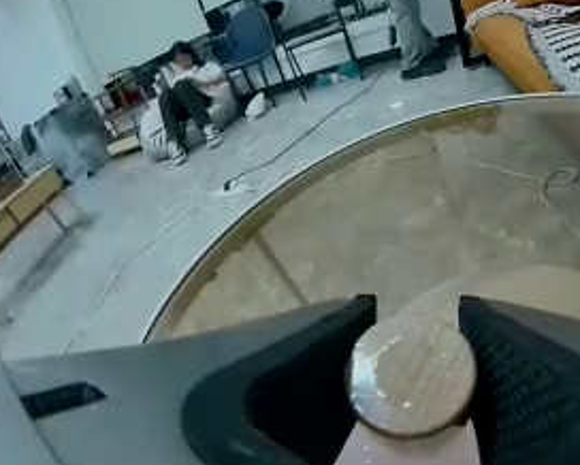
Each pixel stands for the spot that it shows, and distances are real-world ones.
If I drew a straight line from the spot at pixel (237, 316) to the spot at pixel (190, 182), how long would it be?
Around 1.80 meters, point to point.
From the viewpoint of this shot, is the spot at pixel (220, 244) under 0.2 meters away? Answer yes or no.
No
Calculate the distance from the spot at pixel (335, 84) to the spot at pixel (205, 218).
They're about 1.55 meters apart.
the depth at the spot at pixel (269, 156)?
Looks like 1.83 meters.
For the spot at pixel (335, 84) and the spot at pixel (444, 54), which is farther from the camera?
It would be the spot at pixel (335, 84).
